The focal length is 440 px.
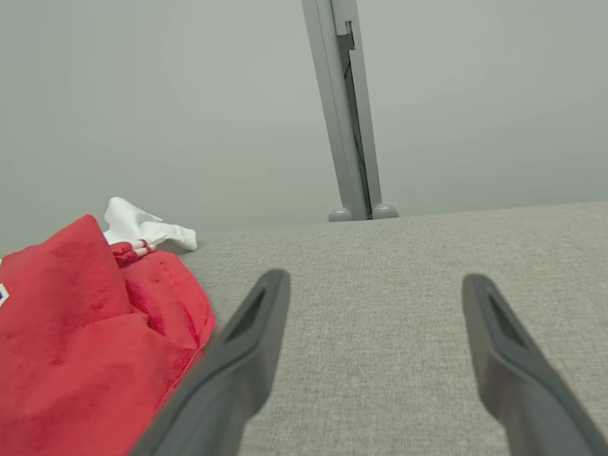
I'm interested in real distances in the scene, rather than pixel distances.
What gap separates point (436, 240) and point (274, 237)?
142mm

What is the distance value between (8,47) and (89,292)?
59.2 centimetres

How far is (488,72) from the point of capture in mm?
547

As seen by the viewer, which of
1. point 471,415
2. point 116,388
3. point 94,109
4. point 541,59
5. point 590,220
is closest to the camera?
point 471,415

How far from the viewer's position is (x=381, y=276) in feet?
0.955

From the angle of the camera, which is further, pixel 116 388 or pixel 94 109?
pixel 94 109

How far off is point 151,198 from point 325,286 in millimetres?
549

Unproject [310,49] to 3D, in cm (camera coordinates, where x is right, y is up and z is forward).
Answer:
(1.1, 23.1, 59.7)

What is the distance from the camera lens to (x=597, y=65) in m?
0.506

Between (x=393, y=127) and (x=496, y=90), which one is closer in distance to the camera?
(x=496, y=90)

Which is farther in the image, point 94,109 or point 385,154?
point 94,109

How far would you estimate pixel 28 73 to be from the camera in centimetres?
71.7

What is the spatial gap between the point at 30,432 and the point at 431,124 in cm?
54.3

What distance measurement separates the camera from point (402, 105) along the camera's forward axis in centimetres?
59.6

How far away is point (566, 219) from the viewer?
0.314 meters

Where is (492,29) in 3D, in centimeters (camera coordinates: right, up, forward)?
(22.9, 24.4, 52.3)

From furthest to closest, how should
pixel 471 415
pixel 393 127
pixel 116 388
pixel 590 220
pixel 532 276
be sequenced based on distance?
pixel 393 127 → pixel 590 220 → pixel 532 276 → pixel 116 388 → pixel 471 415

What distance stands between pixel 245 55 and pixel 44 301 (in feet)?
1.493

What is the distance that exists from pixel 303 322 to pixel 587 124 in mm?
505

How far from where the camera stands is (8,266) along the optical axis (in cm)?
29.2

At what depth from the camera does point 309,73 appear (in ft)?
1.999

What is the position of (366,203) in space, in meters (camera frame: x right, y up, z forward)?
(0.100, 0.039, 0.693)

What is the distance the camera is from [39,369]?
22.8 cm
